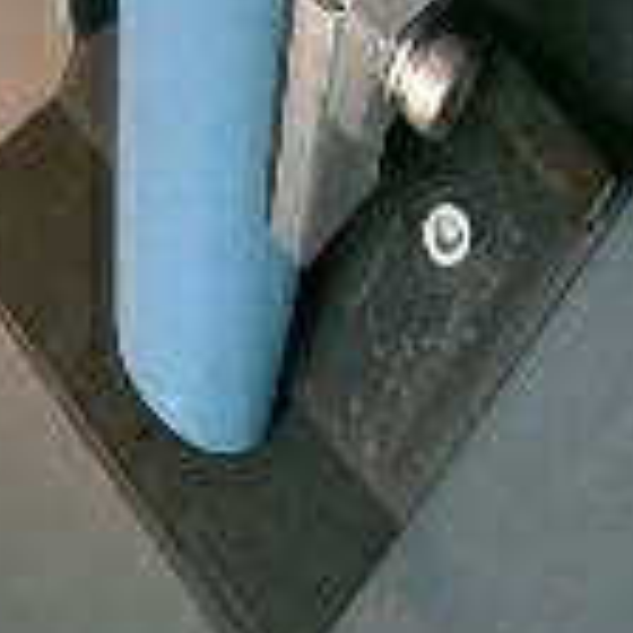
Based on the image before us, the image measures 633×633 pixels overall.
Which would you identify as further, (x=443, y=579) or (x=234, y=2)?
(x=443, y=579)

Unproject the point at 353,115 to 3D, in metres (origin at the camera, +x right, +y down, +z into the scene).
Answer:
(0.005, -0.020, 0.116)

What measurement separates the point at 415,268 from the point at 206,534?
0.202ft

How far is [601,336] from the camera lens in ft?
0.616

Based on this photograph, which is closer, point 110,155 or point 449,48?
point 449,48

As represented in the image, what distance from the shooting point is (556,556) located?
19.6 cm

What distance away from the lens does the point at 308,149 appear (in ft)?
0.393

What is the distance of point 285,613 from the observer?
0.616 feet

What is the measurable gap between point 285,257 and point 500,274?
0.050m

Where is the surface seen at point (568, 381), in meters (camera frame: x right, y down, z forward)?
(0.050, 0.010, 0.191)

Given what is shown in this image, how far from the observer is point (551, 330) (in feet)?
0.628

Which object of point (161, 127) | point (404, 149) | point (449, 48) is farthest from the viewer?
point (404, 149)

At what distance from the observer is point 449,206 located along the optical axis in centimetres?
18.3

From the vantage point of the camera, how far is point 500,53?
0.424 feet

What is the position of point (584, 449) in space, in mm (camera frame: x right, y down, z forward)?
(53, 20, 191)

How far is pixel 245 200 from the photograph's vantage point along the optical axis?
146 millimetres

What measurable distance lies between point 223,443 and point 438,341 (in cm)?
4.8

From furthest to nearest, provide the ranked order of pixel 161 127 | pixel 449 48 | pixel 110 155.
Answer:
pixel 110 155 > pixel 161 127 > pixel 449 48

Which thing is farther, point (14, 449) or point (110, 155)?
point (14, 449)

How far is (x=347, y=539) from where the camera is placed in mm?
197

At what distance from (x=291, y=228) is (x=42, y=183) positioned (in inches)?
4.13

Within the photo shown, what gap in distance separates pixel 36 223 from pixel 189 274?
7.1 cm

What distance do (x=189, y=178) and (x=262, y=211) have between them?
0.014 m
